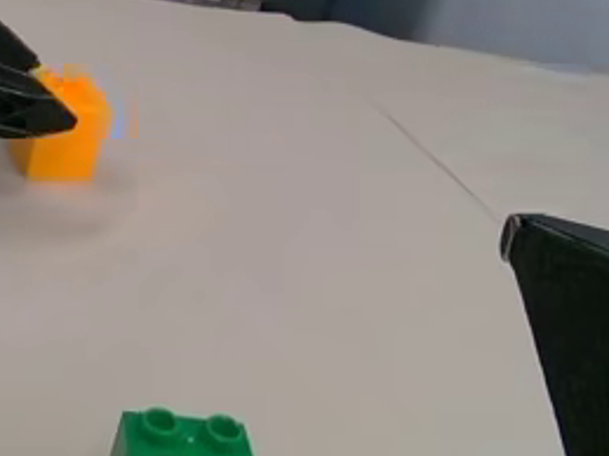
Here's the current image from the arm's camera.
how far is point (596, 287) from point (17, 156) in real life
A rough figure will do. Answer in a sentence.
I get 35 centimeters.
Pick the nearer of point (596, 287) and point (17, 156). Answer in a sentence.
Point (596, 287) is nearer the lens.
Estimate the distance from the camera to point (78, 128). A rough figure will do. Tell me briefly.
Approximately 38 centimeters.
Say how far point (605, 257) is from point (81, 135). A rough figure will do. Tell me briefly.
roughly 33 centimeters
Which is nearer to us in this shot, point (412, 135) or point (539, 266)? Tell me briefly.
Point (539, 266), it seems.
